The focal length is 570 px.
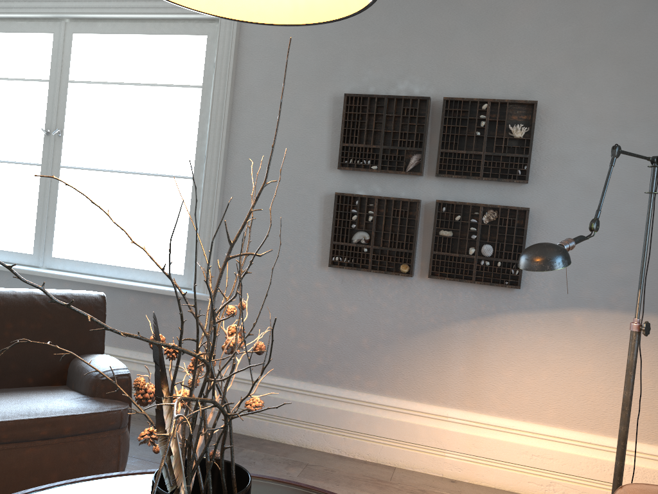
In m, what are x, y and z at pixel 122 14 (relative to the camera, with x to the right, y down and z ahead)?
(-1.29, -1.43, 3.56)

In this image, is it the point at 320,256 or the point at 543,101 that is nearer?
the point at 543,101

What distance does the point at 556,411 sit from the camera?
290 cm

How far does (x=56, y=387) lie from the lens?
2.65m

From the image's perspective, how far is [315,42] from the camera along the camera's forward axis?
3.24m

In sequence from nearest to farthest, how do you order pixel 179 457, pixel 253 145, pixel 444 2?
1. pixel 179 457
2. pixel 444 2
3. pixel 253 145

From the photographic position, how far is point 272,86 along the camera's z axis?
3.31 m

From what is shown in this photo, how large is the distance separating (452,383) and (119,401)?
1.67 metres

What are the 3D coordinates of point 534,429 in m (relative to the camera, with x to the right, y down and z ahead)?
(1.05, 0.95, 2.91)

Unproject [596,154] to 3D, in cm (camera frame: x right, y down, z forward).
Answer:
(134, -44, 285)

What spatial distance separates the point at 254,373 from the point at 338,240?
925 millimetres

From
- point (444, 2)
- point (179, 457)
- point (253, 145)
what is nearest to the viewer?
point (179, 457)

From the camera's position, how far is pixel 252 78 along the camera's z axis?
3344 mm

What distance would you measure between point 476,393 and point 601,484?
0.72 metres

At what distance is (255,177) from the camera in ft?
10.9

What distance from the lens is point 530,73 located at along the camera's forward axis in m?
2.94

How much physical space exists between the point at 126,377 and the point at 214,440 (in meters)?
0.96

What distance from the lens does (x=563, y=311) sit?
2.89 metres

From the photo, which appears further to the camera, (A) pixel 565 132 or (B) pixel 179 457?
(A) pixel 565 132

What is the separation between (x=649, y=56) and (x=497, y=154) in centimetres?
86

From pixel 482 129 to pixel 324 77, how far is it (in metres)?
0.93

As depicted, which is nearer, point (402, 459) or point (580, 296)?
point (580, 296)

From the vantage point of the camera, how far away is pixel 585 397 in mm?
2861
